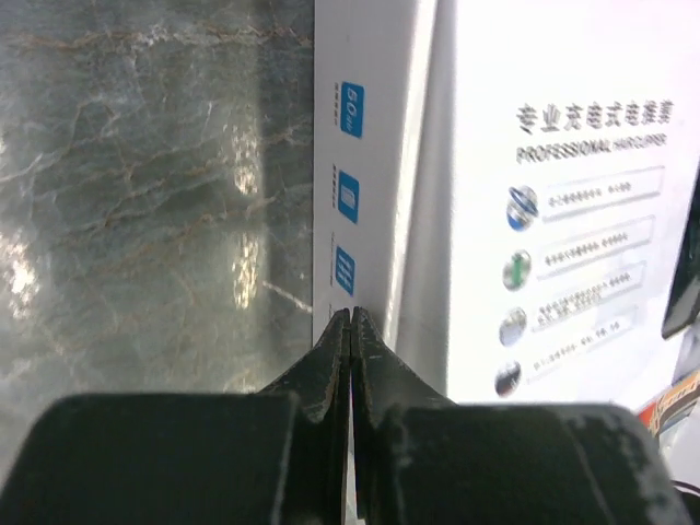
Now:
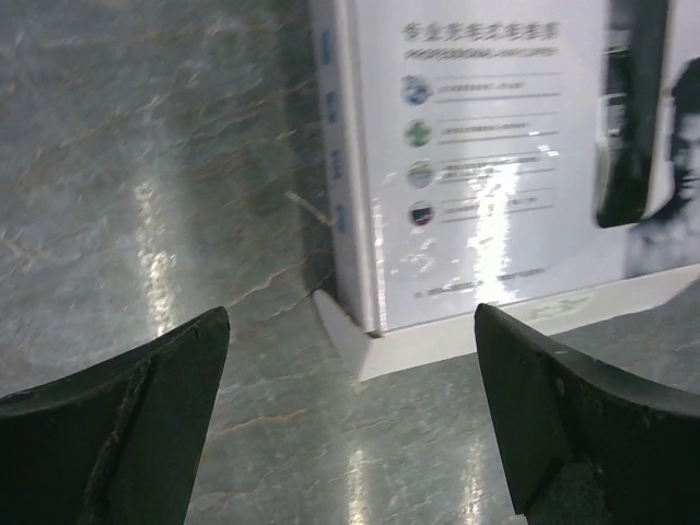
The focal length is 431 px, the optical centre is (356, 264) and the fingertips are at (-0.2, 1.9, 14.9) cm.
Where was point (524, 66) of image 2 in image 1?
[631, 160]
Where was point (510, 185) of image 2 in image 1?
[599, 314]
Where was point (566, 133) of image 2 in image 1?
[657, 241]
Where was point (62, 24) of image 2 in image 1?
out of view
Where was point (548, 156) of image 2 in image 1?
[638, 271]
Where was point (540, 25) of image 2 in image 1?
[655, 105]
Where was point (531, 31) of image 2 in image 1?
[646, 113]
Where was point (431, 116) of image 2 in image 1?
[535, 243]
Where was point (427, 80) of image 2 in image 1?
[536, 191]
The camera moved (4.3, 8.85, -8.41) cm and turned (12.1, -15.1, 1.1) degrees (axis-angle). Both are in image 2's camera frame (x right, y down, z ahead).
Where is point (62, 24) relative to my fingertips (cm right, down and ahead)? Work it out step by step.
In image 1: out of view, so can't triangulate
Estimated depth: about 20.8 cm
Right of the camera: about -14.4 cm
Down from the camera: about -11.7 cm
Offset = (right, down, depth) - fingertips = (-14.4, -11.7, 20.8) - (-0.2, 1.9, 14.9) = (-14.2, -13.6, 5.9) cm
Would the fingertips close on that exact spot? no
